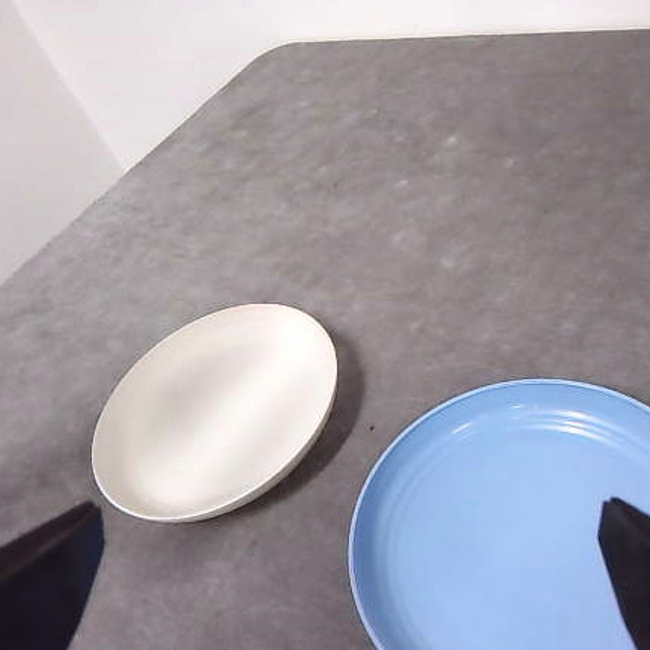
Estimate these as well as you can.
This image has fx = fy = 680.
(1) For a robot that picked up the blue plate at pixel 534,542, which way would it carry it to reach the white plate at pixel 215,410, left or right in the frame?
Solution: Left.
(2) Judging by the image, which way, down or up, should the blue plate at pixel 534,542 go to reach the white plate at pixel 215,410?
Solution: Up.
